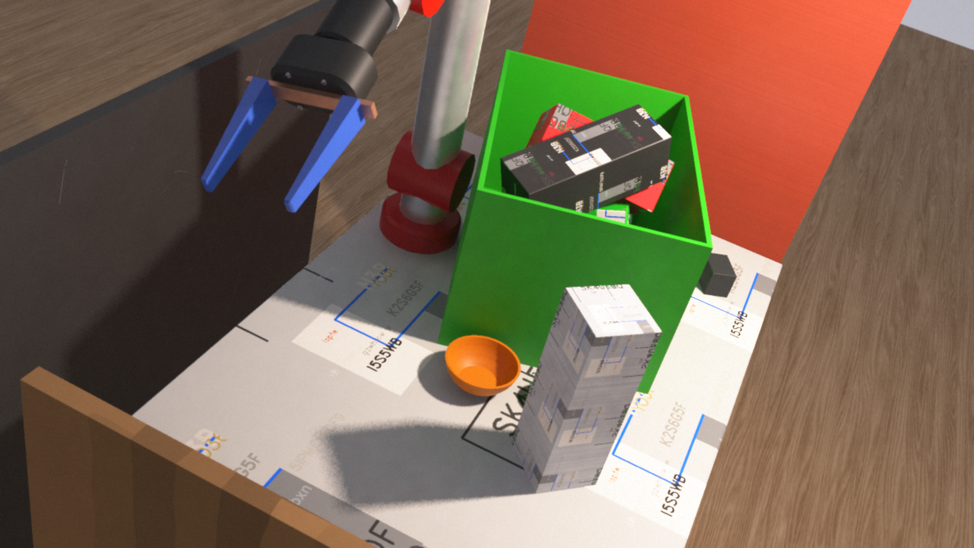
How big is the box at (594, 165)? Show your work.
Actual size ≈ 19.2 cm
Endpoints: (516, 196), (670, 136)
Size in the image = √((670 − 516)² + (196 − 136)²) = 165 px
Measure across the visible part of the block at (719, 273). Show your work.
Actual size ≈ 6.1 cm
Endpoints: (710, 295), (727, 257)
Size in the image = √((727 − 710)² + (295 − 257)²) = 42 px
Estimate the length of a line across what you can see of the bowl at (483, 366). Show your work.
Actual size ≈ 8.1 cm
Endpoints: (456, 339), (506, 389)
Size in the image = √((506 − 456)² + (389 − 339)²) = 71 px
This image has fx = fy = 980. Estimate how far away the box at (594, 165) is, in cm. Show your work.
Depth = focal length × actual size ÷ size in the image = 980 × 19.2 ÷ 165 = 114.0 cm
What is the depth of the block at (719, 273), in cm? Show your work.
Depth = focal length × actual size ÷ size in the image = 980 × 6.1 ÷ 42 = 142.3 cm
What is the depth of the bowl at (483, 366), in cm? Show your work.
Depth = focal length × actual size ÷ size in the image = 980 × 8.1 ÷ 71 = 111.8 cm
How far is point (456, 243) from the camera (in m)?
1.336
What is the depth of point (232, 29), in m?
3.371
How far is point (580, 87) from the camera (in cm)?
135.7
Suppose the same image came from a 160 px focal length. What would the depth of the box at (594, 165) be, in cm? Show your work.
Depth = focal length × actual size ÷ size in the image = 160 × 19.2 ÷ 165 = 18.6 cm
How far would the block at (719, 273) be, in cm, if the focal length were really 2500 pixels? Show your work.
Depth = focal length × actual size ÷ size in the image = 2500 × 6.1 ÷ 42 = 363.1 cm
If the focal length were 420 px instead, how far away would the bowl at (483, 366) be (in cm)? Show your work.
Depth = focal length × actual size ÷ size in the image = 420 × 8.1 ÷ 71 = 47.9 cm
